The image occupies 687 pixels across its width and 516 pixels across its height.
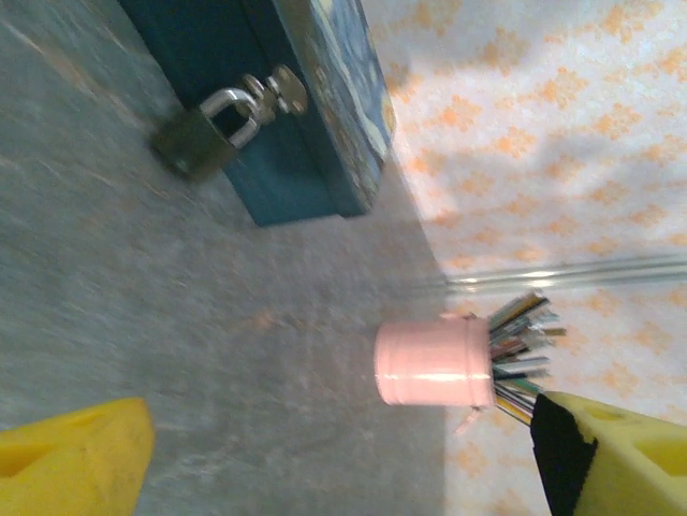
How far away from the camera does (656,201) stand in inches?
25.60

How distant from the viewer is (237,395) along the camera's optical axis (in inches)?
9.44

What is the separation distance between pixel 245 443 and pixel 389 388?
230mm

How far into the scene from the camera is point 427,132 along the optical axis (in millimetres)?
596

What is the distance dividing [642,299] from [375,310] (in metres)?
0.588

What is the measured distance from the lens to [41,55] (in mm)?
158

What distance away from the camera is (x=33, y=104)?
0.154 m

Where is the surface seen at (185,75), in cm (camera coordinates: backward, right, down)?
(-21.2, -7.7, -9.2)

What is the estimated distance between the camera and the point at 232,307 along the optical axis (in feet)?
0.801

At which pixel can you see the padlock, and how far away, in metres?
[202, 135], 0.201 metres

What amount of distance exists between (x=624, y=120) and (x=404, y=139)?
0.932 ft

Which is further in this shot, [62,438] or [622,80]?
[622,80]

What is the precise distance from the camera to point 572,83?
19.98 inches

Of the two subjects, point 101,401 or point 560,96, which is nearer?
point 101,401

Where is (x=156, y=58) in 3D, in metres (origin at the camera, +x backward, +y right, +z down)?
(-0.209, -0.091, -0.100)

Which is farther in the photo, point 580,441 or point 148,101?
point 148,101

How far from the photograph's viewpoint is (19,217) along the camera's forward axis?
0.477 ft

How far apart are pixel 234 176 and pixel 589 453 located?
223 mm
